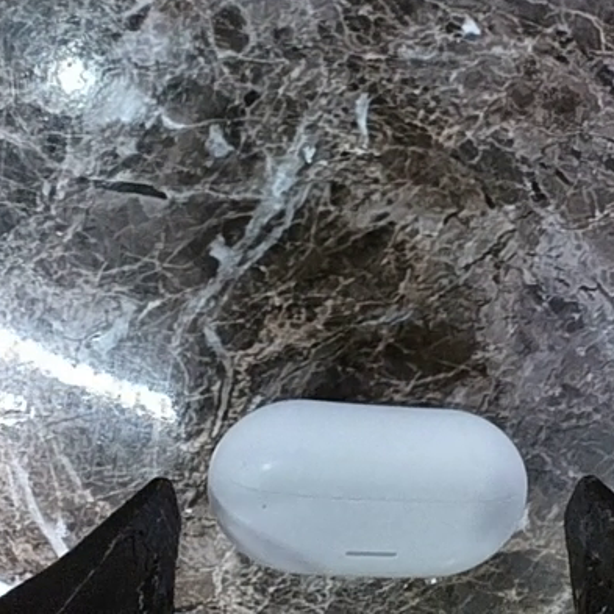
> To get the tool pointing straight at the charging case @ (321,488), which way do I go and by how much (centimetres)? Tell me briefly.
I'd say 1.0 centimetres to the left and 0.5 centimetres up.
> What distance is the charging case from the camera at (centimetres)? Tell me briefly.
Maybe 9.3 centimetres.
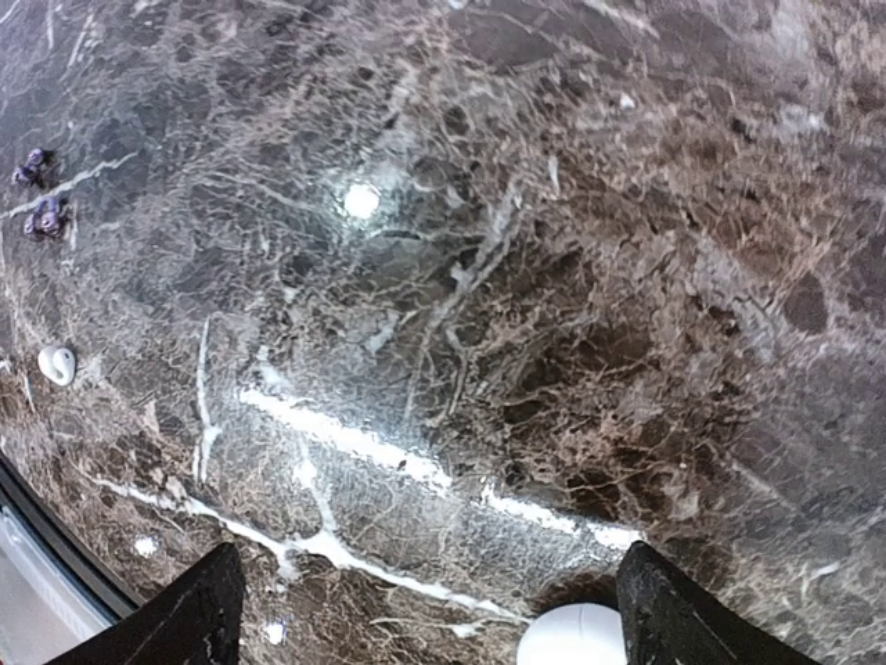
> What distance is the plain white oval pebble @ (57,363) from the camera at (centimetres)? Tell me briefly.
Maybe 20.5 centimetres.
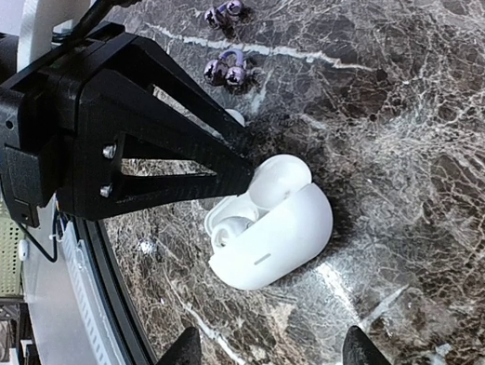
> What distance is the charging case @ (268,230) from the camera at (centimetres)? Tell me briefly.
Maybe 12.5 centimetres.
